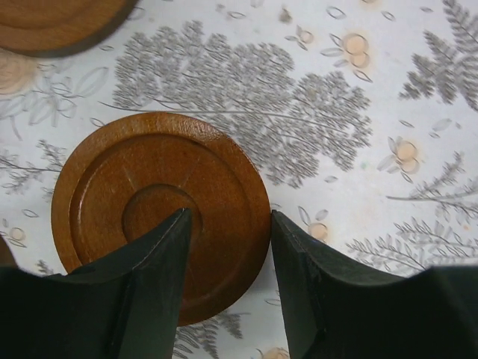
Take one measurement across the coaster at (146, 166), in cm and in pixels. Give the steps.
Physical size ≈ 10.7 cm
Edge pixels: (66, 163), (264, 257)
Apparent size = √((264 - 66)² + (257 - 163)²) = 219 px
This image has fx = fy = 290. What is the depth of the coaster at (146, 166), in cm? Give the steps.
Distance = focal length · physical size / apparent size = 290 · 10.7 / 219 = 14.2 cm
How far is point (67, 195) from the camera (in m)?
0.142
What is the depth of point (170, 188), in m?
0.145
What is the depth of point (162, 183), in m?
0.144
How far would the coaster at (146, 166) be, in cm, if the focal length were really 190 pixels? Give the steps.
Distance = focal length · physical size / apparent size = 190 · 10.7 / 219 = 9.3 cm
